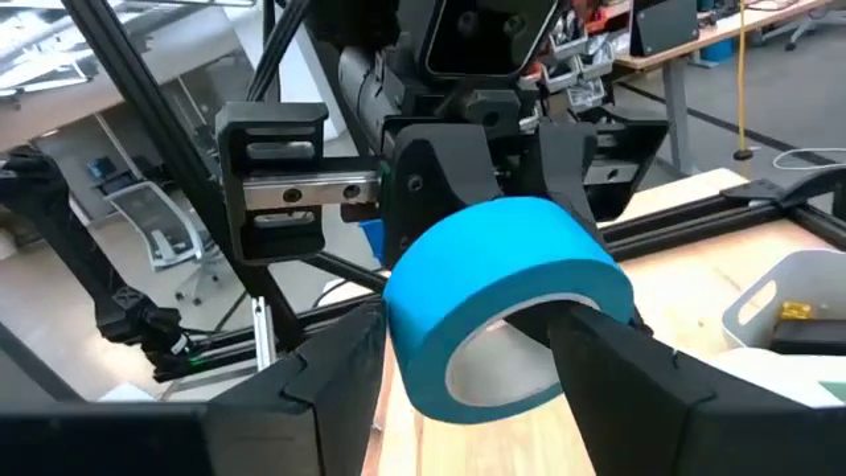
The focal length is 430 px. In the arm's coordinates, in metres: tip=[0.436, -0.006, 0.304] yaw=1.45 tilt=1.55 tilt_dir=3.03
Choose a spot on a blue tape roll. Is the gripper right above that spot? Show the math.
Blue tape roll: at (506, 257)
Going straight down, the gripper lands at: (466, 313)
Offset right in the picture ≈ 0.013 m
Offset up in the picture ≈ -0.011 m (measured in the arm's xy plane; from this camera angle, the point appears above the landing spot)
Picture right, in the arm's axes = (cos(yaw), sin(yaw)) = (cos(1.45), sin(1.45)) = (0.121, 0.993)
Picture up, in the arm's axes = (-sin(yaw), cos(yaw)) = (-0.993, 0.121)
Move = offset right · picture right + offset up · picture up = 0.013 · (0.121, 0.993) + (-0.011) · (-0.993, 0.121) = (0.012, 0.012) m
New position = tip + move = (0.436, -0.006) + (0.012, 0.012) = (0.448, 0.006) m
Length of the move = √(0.012² + 0.012²) = 0.017 m
Lined up (within 0.02 m)? 0.017 < 0.02, so yes
